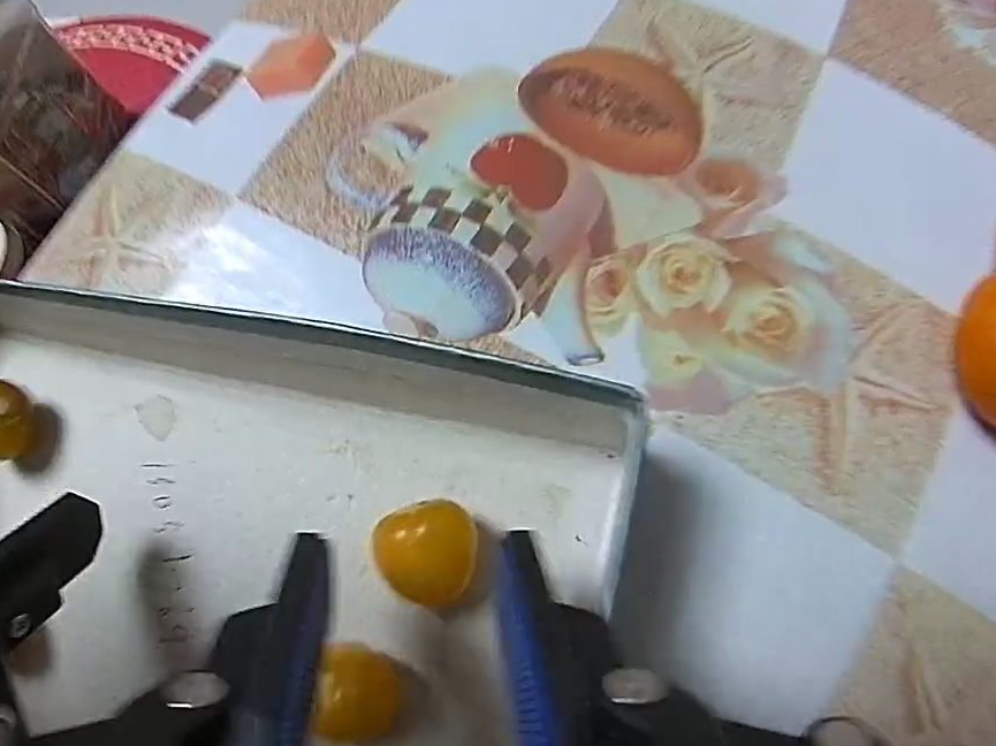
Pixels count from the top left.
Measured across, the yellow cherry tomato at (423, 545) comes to 2.1 centimetres.
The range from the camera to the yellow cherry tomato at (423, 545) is 13.5 centimetres.
